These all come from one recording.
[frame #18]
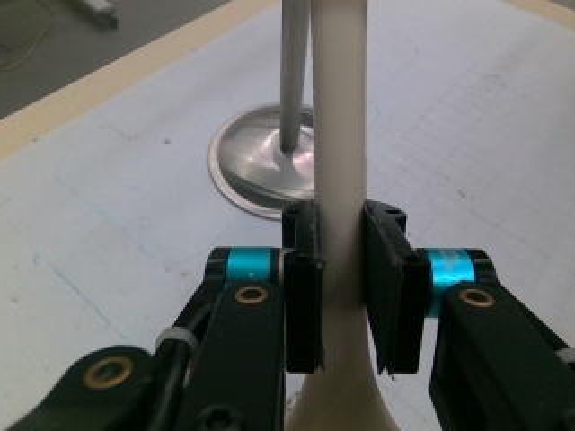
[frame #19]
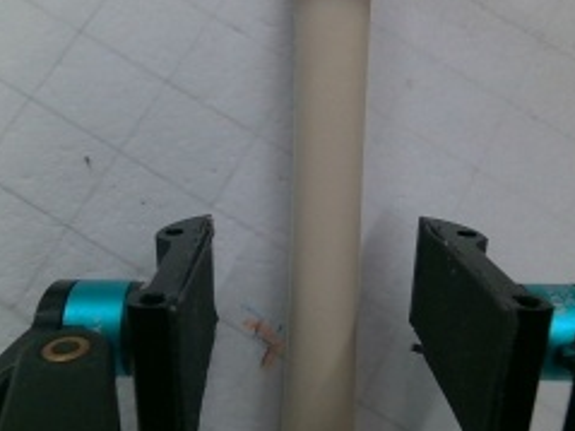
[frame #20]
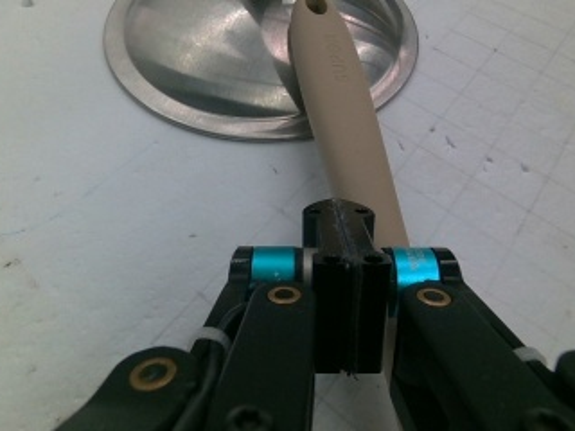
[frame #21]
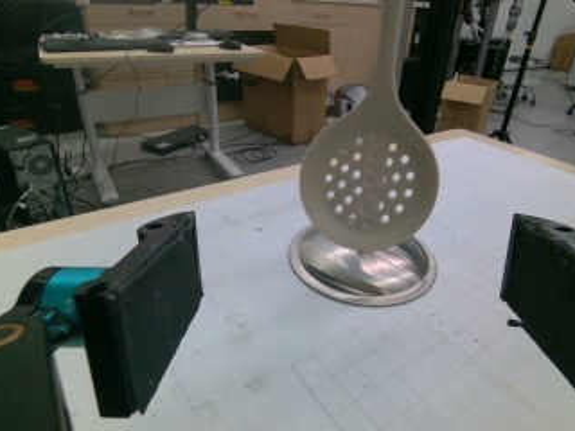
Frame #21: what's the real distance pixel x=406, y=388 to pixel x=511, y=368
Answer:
86 mm
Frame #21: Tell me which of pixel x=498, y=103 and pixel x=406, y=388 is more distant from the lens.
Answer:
pixel x=498, y=103
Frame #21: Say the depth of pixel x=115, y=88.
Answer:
1969 mm
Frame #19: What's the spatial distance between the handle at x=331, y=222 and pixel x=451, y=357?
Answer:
36 mm
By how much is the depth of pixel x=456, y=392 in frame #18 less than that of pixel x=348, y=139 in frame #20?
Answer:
42 mm
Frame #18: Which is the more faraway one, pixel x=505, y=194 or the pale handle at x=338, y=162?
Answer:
pixel x=505, y=194
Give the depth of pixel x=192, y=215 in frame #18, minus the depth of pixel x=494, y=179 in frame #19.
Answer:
211 mm
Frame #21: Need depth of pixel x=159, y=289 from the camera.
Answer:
78 mm
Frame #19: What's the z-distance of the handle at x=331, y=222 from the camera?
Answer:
106 mm
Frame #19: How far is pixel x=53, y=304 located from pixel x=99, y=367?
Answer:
17 mm
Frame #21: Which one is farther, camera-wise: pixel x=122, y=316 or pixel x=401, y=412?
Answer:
pixel x=401, y=412
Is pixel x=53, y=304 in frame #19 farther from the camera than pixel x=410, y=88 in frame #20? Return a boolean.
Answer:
false
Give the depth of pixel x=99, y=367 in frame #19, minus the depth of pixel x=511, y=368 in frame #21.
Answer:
-218 mm
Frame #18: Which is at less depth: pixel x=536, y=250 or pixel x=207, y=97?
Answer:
pixel x=536, y=250
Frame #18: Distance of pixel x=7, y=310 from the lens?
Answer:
279 mm
